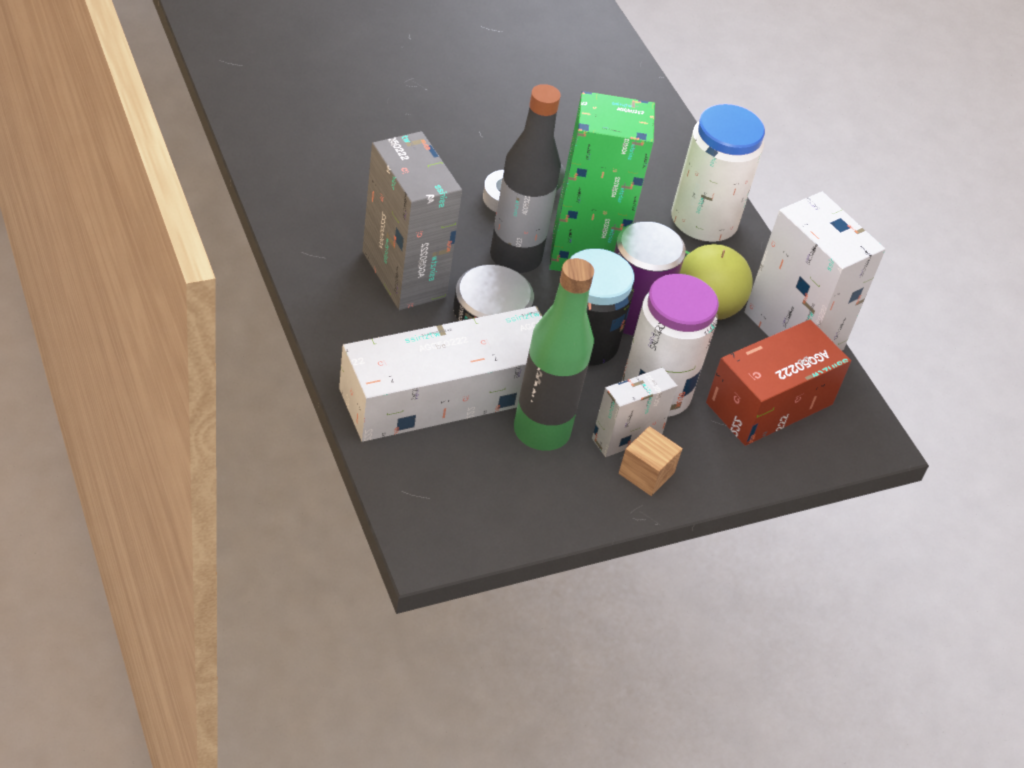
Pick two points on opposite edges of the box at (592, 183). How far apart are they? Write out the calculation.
Physical span ≈ 8.2 cm
Opposite edges: (564, 178), (639, 193)
Apparent span = sqrt((639 - 564)^2 + (193 - 178)^2) = 76 px
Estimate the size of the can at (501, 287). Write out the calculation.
Physical span ≈ 8.4 cm
Opposite edges: (455, 296), (528, 282)
Apparent span = sqrt((528 - 455)^2 + (296 - 282)^2) = 74 px
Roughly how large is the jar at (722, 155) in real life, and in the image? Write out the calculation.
Physical span ≈ 16.0 cm
Opposite edges: (697, 239), (738, 106)
Apparent span = sqrt((738 - 697)^2 + (239 - 106)^2) = 139 px
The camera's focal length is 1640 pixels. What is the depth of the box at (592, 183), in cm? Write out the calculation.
Depth = focal length * physical span / apparent span = 1640 * 8.2 / 76 = 176.9 cm
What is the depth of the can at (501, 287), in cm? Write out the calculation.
Depth = focal length * physical span / apparent span = 1640 * 8.4 / 74 = 186.2 cm
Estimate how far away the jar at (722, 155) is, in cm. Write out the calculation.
Depth = focal length * physical span / apparent span = 1640 * 16.0 / 139 = 188.8 cm
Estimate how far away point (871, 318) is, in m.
2.799
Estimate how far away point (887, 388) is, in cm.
269.4
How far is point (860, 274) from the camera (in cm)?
171.2
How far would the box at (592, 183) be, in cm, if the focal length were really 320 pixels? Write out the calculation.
Depth = focal length * physical span / apparent span = 320 * 8.2 / 76 = 34.5 cm
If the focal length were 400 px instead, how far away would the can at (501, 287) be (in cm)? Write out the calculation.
Depth = focal length * physical span / apparent span = 400 * 8.4 / 74 = 45.4 cm
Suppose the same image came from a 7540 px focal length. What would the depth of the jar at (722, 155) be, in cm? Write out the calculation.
Depth = focal length * physical span / apparent span = 7540 * 16.0 / 139 = 867.9 cm
